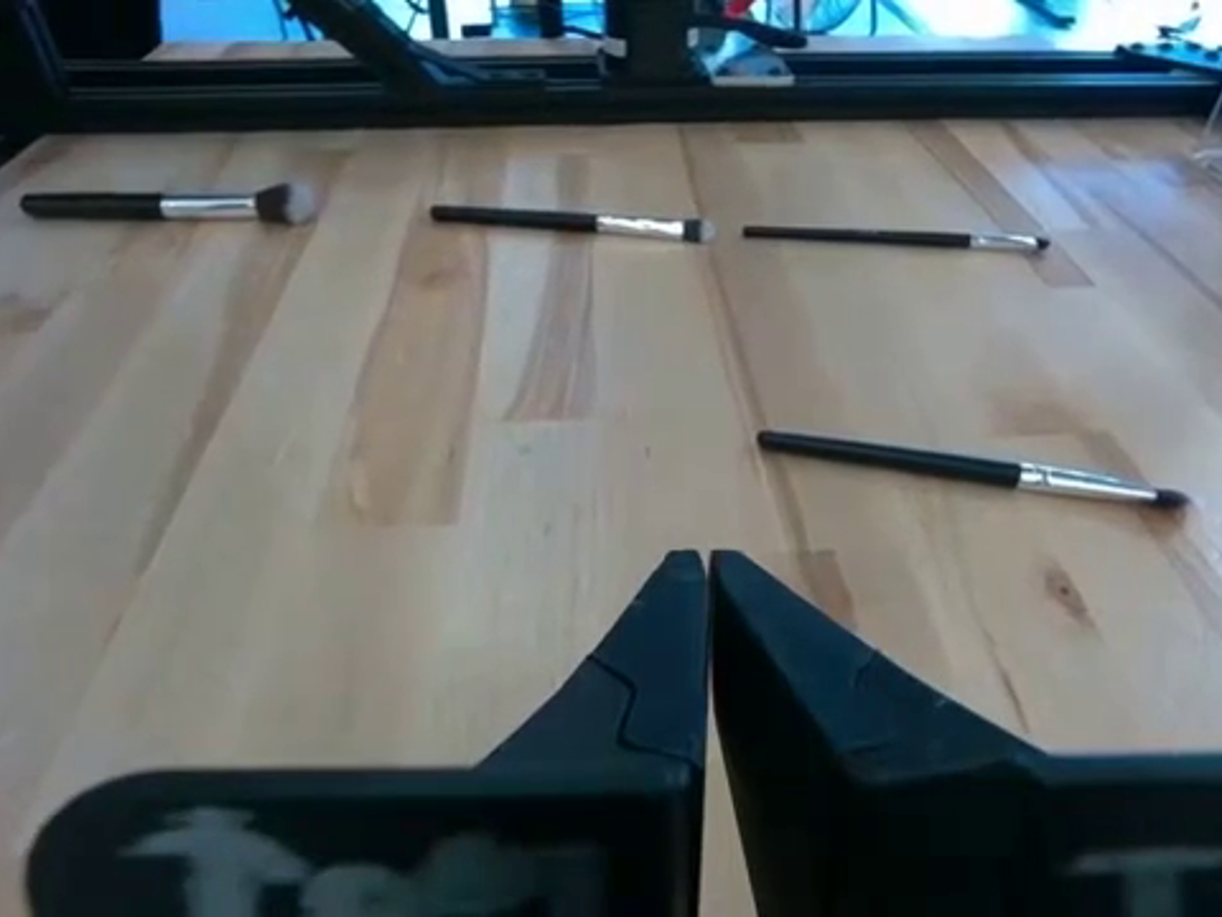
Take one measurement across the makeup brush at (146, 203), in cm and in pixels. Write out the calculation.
Physical size ≈ 14.0 cm
Opposite edges: (21, 203), (314, 203)
Apparent size = 314 - 21 = 293 px
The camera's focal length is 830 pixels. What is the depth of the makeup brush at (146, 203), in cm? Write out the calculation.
Depth = focal length × physical size / apparent size = 830 × 14.0 / 293 = 39.7 cm
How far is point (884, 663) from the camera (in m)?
0.074
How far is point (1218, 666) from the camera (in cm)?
21.2
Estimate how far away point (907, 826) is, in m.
0.050
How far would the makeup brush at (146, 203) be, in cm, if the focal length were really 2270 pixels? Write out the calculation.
Depth = focal length × physical size / apparent size = 2270 × 14.0 / 293 = 108.5 cm
